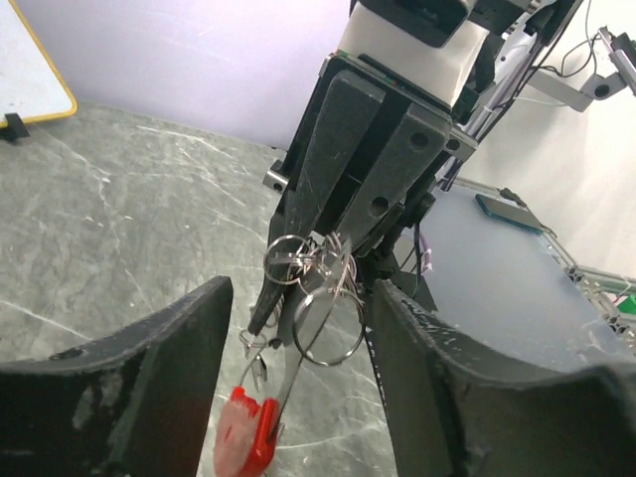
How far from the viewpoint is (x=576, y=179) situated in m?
1.087

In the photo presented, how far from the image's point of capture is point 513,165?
3.395 ft

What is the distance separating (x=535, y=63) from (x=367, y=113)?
28.64 inches

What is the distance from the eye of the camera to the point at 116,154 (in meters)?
0.533

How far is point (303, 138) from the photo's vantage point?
192mm

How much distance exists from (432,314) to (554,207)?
1224mm

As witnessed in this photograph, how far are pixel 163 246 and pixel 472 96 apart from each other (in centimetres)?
34.7

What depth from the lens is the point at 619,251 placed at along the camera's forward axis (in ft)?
4.278

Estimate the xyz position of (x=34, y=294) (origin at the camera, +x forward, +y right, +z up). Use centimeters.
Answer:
(34.4, -25.3, -4.8)

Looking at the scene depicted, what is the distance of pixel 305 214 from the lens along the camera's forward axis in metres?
0.175

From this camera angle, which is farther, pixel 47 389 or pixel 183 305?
pixel 183 305

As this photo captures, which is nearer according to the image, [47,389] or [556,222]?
[47,389]

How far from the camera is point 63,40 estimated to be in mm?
600

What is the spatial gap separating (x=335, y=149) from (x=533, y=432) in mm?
130

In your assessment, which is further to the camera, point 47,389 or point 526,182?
point 526,182

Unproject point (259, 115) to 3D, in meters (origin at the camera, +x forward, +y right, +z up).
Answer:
(0.729, -0.107, 0.235)

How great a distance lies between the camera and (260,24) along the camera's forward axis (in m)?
0.627
